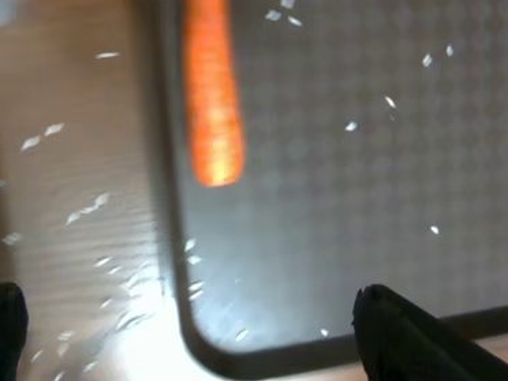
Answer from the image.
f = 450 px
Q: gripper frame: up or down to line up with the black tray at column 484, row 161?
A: down
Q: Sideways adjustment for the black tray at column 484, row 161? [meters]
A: 0.188 metres to the right
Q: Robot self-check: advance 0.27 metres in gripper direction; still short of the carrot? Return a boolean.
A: false
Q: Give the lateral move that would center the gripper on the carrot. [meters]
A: 0.009 metres to the right
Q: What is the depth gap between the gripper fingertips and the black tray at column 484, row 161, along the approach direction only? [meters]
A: about 0.183 metres
